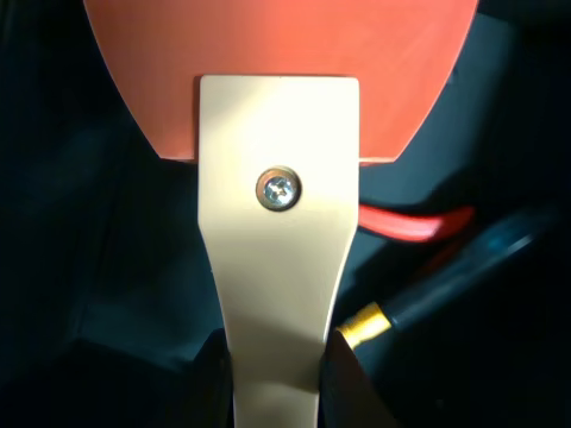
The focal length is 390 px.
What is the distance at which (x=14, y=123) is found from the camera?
0.356 feet

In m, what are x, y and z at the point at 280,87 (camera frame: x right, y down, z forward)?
(-0.001, -0.023, 0.069)

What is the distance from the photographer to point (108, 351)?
0.182 meters

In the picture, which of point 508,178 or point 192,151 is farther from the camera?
point 508,178

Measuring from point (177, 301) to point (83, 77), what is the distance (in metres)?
0.101

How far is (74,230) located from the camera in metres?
0.154

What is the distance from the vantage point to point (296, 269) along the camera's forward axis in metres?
0.076

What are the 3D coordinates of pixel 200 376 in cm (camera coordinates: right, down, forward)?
(-1.5, 2.9, 6.8)

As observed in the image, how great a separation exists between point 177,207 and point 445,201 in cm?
11.7

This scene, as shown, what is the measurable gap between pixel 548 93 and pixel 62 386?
0.236 meters

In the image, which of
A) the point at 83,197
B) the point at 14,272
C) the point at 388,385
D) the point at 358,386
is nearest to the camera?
the point at 358,386

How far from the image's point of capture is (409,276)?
165 millimetres

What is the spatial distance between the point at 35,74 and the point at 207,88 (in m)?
0.073

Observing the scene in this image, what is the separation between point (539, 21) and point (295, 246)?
14.4 centimetres

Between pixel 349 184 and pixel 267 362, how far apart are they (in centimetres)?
4.1

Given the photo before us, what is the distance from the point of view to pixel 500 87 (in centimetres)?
15.9

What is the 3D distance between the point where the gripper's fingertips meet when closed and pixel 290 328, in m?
0.019

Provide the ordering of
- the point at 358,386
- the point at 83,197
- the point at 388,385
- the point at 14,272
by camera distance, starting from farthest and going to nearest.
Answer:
the point at 388,385, the point at 83,197, the point at 14,272, the point at 358,386

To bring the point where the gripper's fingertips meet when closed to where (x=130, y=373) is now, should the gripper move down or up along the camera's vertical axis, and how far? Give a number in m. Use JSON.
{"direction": "down", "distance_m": 0.041}

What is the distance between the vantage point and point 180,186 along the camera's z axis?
172 millimetres

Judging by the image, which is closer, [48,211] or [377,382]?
[48,211]

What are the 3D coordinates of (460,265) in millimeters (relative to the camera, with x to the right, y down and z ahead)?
(68, 20, 151)

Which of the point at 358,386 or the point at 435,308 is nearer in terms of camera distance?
the point at 358,386

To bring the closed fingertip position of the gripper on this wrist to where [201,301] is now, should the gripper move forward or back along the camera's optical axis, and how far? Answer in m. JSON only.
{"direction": "forward", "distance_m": 0.083}

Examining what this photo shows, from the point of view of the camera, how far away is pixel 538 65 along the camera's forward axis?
157 mm

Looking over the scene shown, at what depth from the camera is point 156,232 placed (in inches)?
6.89

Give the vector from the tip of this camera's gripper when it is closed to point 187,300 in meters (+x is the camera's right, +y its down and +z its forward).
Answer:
(-0.044, 0.006, 0.083)
